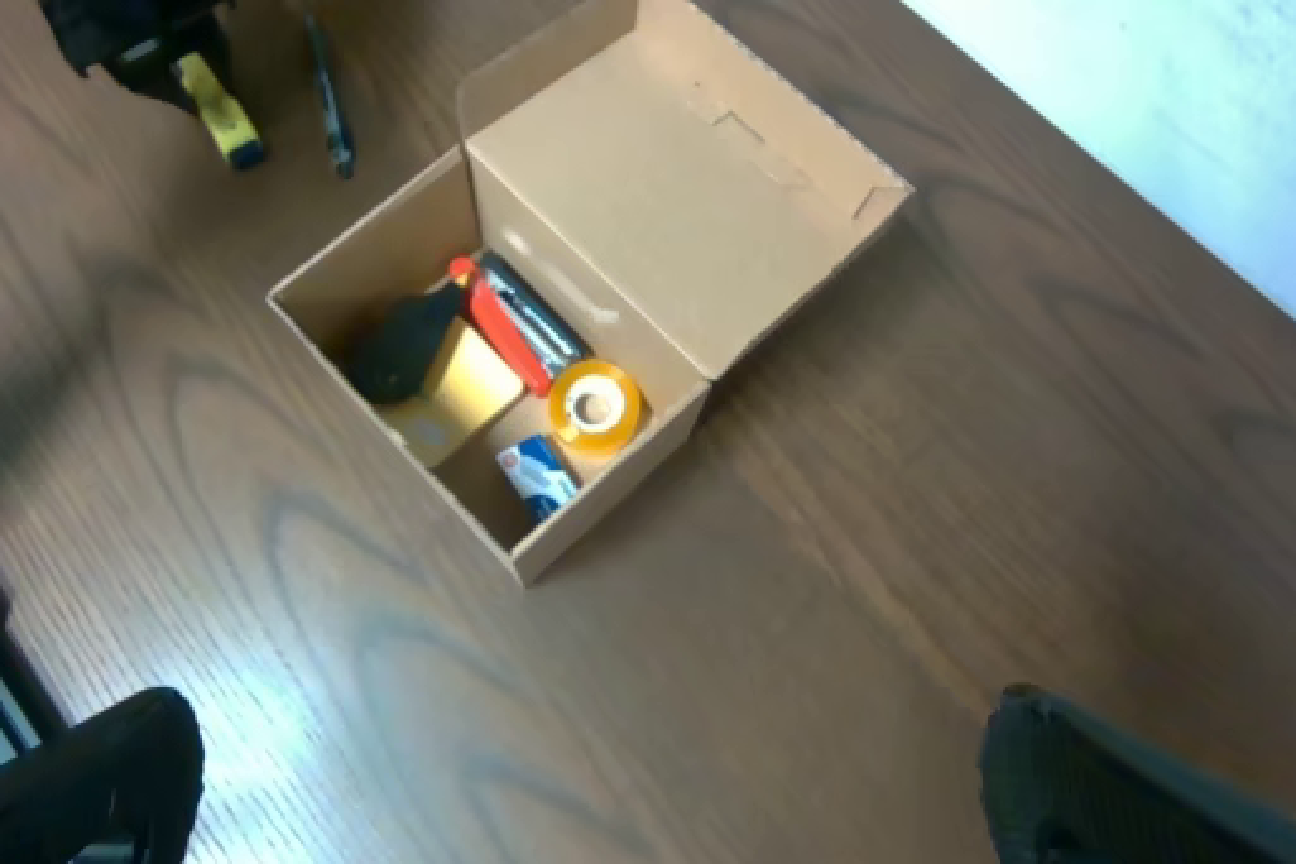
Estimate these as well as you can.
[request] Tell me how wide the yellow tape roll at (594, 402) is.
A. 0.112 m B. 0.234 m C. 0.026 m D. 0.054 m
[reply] D.
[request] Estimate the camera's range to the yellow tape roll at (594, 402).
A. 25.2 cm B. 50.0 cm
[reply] B.
